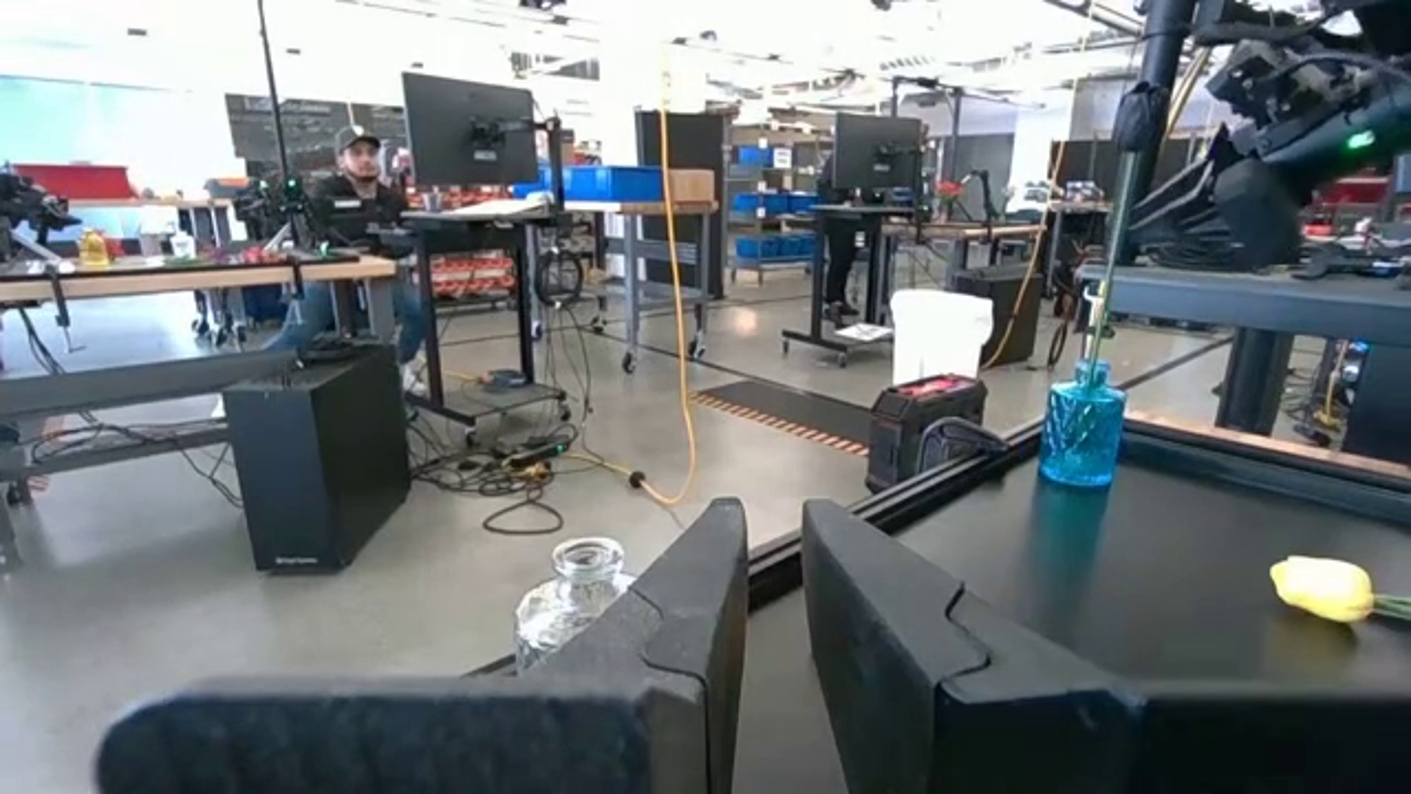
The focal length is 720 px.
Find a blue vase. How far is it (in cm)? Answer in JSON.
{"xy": [1081, 444], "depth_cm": 63.1}
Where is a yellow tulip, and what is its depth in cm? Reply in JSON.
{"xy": [1326, 585], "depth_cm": 43.2}
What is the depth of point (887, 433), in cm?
245.2
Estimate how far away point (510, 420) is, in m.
3.333
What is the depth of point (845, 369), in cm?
425.1
